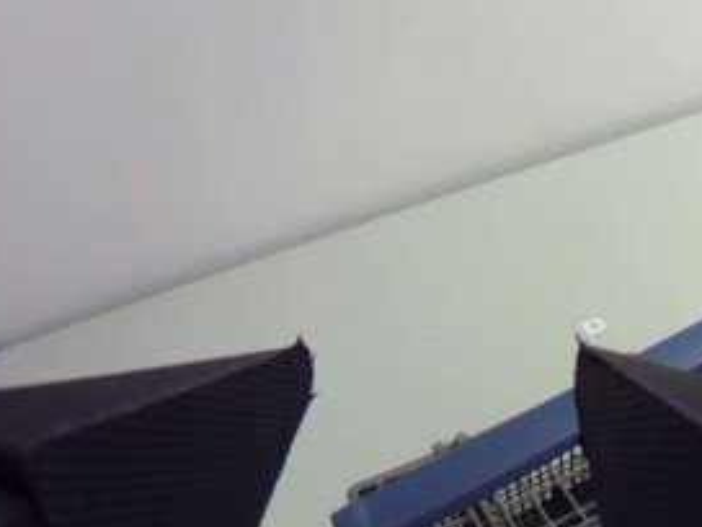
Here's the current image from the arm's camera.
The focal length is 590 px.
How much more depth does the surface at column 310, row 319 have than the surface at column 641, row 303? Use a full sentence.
The depth offset of the surface at column 310, row 319 relative to the surface at column 641, row 303 is 4.3in.
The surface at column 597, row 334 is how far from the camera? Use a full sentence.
In camera coordinates, the surface at column 597, row 334 has a depth of 17.8in.
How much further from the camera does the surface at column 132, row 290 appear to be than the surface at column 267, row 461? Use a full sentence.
Subtracting the depth of the surface at column 267, row 461 from that of the surface at column 132, row 290 gives 23.4in.
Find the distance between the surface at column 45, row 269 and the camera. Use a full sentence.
The surface at column 45, row 269 appears at a camera distance of 25.4in.
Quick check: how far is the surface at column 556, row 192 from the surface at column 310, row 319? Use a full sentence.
The 3D distance between the surface at column 556, row 192 and the surface at column 310, row 319 comes to 11.9in.
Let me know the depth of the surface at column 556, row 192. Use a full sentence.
The depth of the surface at column 556, row 192 is 24.5in.
